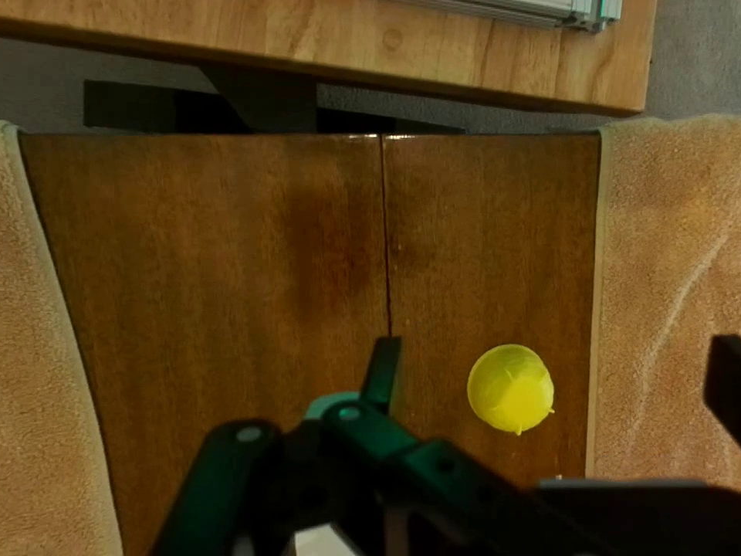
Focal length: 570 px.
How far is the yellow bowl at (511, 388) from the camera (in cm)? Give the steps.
Actual size: about 5.9 cm
Edges: (488, 350), (531, 428)
Apparent size = sqrt((531 - 488)^2 + (428 - 350)^2) = 89 px
Depth = focal length * actual size / apparent size = 570 * 5.9 / 89 = 37.8 cm
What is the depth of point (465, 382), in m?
0.398
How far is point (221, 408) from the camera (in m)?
0.369
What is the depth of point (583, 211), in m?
0.392
